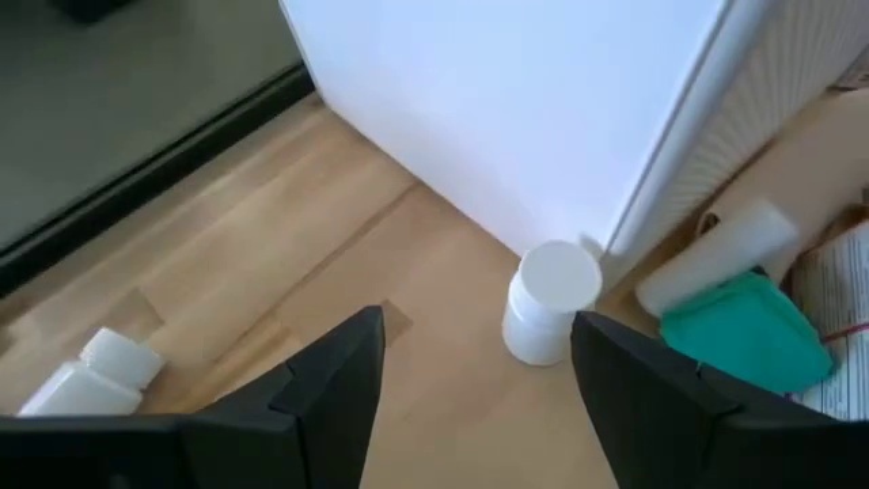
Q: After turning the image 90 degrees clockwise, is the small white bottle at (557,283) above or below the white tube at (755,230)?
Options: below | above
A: above
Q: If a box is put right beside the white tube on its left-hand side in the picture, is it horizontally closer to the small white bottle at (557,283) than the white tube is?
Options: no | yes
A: yes
